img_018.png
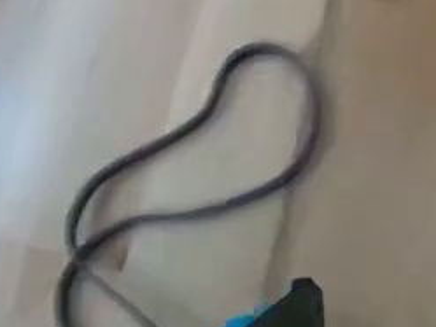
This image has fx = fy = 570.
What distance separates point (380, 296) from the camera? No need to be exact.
0.13 m
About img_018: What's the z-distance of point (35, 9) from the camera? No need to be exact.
0.19 m
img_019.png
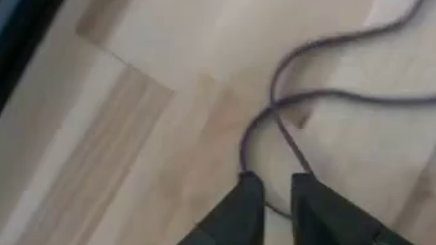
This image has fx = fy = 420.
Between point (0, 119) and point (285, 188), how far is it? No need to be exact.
0.10 m
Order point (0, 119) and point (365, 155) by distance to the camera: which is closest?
point (365, 155)
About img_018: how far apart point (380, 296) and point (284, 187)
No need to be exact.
0.04 m
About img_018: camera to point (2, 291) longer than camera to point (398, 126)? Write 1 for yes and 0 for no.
1
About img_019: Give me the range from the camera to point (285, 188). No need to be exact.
0.13 m
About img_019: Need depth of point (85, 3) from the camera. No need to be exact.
0.15 m
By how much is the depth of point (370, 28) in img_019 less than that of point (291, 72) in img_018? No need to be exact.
0.02 m
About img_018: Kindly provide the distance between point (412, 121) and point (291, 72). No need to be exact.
0.04 m
